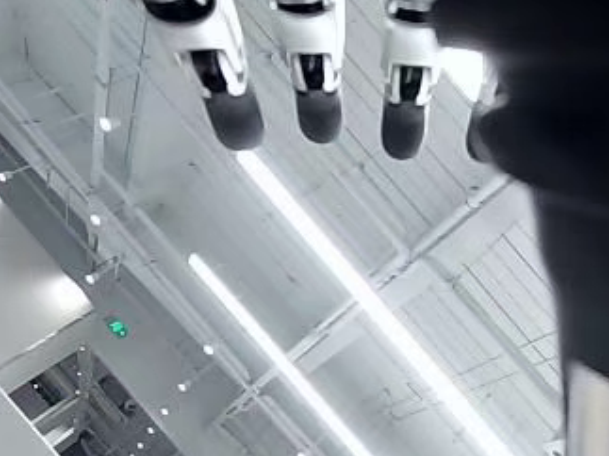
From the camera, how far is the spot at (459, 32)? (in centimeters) about 5.4 centimeters
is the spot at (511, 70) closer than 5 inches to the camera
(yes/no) yes
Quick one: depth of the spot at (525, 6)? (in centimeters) about 4.8 centimeters
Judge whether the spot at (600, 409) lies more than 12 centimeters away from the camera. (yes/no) no
